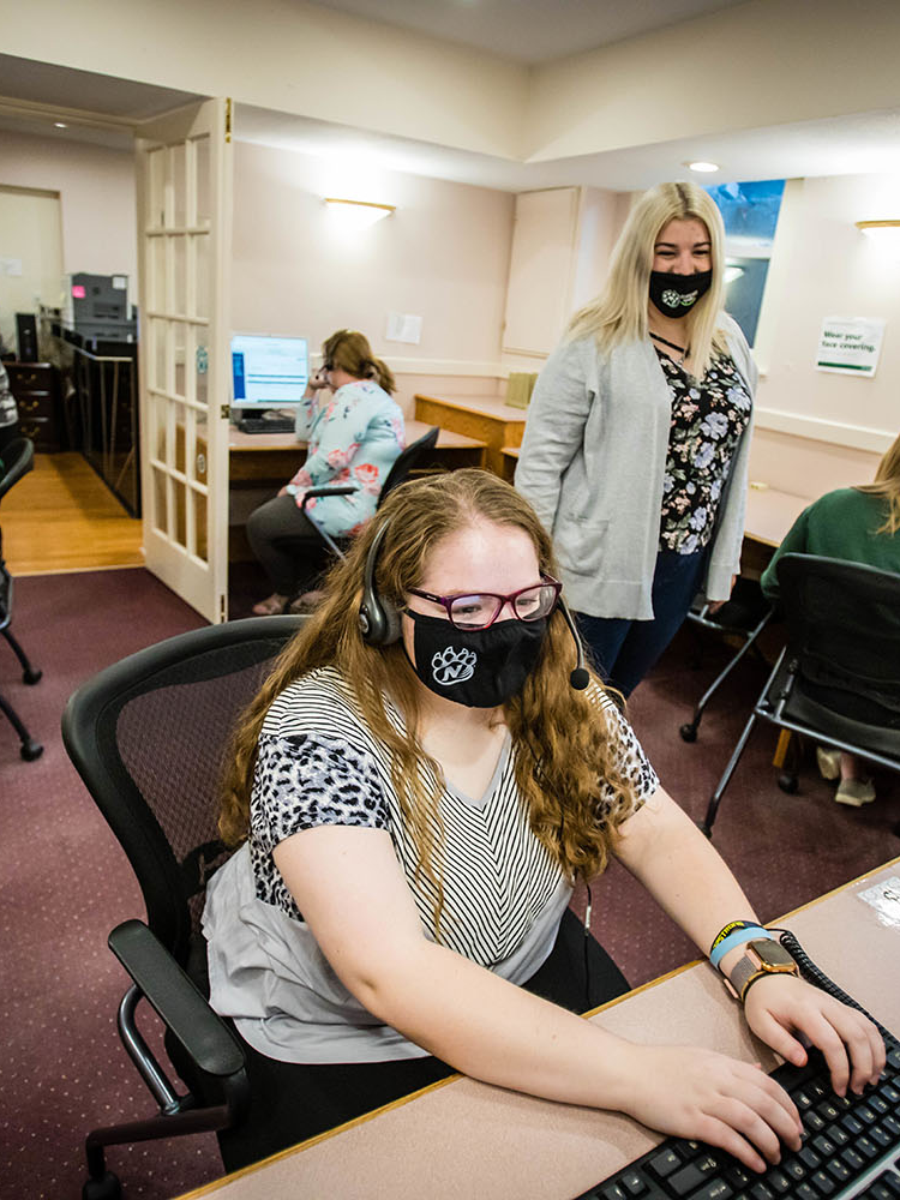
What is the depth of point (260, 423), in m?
4.145
